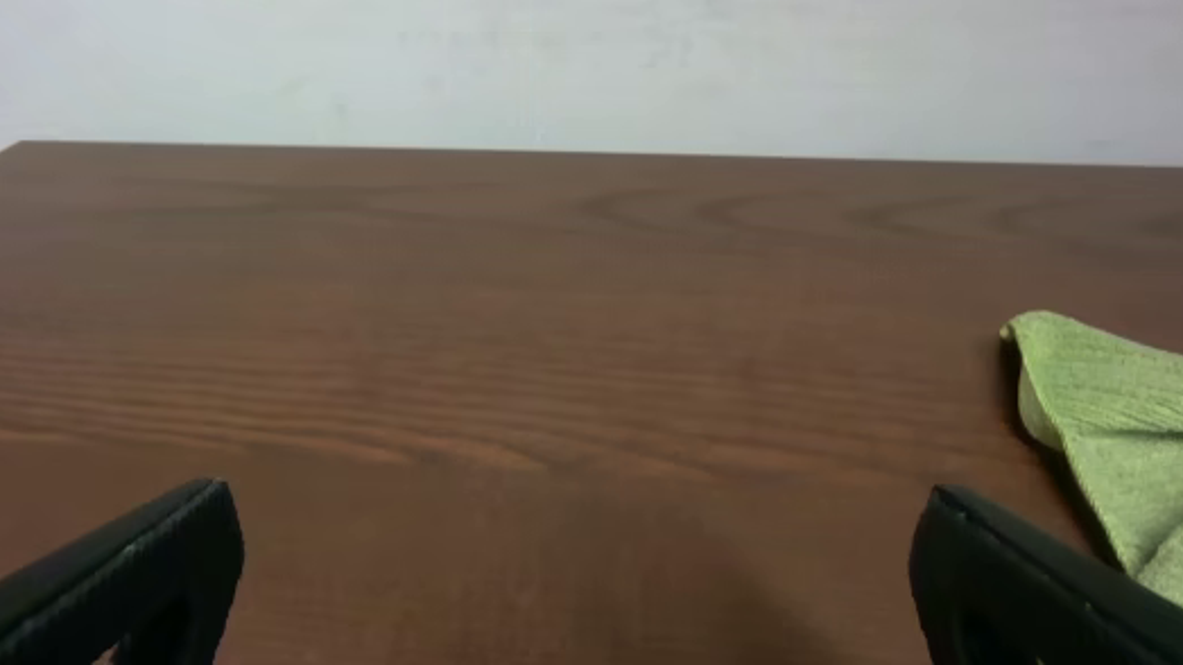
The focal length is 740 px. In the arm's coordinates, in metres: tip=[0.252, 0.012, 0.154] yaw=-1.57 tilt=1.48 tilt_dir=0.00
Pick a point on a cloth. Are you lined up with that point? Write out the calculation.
Cloth: pixel (1166, 424)
Where the gripper would land if lowered straight down: below the image
Offset right in the image: about 0.272 m
Offset up in the image: about 0.181 m
Image right, in the arm's axes = (cos(yaw), sin(yaw)) = (cos(-1.57), sin(-1.57)) = (0.001, -1.000)
Image up, in the arm's axes = (-sin(yaw), cos(yaw)) = (1.000, 0.001)
Move = offset right * image right + offset up * image up = 0.272 * (0.001, -1.000) + 0.181 * (1.000, 0.001) = (0.181, -0.272) m
Goal = tip + move = (0.252, 0.012) + (0.181, -0.272) = (0.433, -0.260) m
Length of the move = sqrt(0.181^2 + (-0.272)^2) = 0.327 m
Lined up (within 0.02 m)? 0.327 >= 0.02, so no
